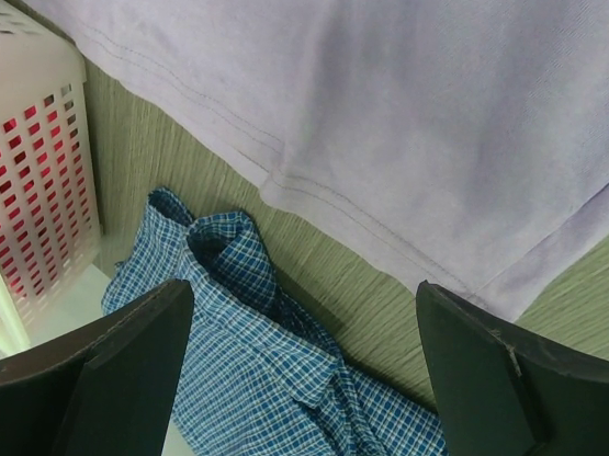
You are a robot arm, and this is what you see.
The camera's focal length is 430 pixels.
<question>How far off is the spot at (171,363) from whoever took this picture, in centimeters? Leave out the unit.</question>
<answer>12.3</answer>
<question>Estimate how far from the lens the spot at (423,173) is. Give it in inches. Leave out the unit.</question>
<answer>7.1</answer>
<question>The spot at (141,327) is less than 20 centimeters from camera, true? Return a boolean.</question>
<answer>True</answer>
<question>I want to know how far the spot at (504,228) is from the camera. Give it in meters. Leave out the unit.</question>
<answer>0.174</answer>
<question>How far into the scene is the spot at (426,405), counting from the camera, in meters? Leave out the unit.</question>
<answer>0.269</answer>
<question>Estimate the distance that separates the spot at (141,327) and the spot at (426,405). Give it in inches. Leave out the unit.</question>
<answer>8.8</answer>
